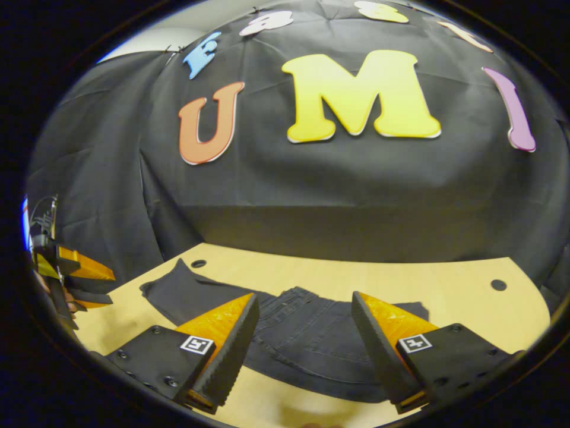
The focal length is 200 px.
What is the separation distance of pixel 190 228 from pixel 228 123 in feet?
1.62

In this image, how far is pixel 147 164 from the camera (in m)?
0.64

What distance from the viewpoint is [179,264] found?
548 mm

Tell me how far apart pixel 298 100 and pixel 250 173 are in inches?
10.35

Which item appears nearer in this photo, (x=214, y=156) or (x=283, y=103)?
(x=283, y=103)

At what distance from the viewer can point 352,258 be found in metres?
0.51

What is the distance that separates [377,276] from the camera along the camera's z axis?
1.385 ft

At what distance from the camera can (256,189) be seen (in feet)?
1.73

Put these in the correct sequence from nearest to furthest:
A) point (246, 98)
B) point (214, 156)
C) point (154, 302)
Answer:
1. point (154, 302)
2. point (246, 98)
3. point (214, 156)

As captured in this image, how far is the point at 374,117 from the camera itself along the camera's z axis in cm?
34.1

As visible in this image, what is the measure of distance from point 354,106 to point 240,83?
1.226 ft

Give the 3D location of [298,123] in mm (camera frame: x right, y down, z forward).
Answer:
(28, -255, 426)

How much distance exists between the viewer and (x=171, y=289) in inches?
16.41

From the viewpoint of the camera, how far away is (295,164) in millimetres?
457

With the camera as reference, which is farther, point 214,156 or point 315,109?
point 214,156

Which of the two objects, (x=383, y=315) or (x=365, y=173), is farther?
(x=365, y=173)

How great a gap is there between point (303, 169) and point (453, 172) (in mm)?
367

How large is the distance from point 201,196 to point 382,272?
2.041 ft

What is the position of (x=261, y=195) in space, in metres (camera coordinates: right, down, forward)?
(-0.066, -0.057, 0.526)

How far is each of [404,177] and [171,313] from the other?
63.0cm

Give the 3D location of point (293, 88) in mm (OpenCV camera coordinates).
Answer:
(11, -376, 402)

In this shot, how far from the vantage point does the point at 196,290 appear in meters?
0.42

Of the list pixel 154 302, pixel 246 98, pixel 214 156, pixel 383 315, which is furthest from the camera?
pixel 214 156
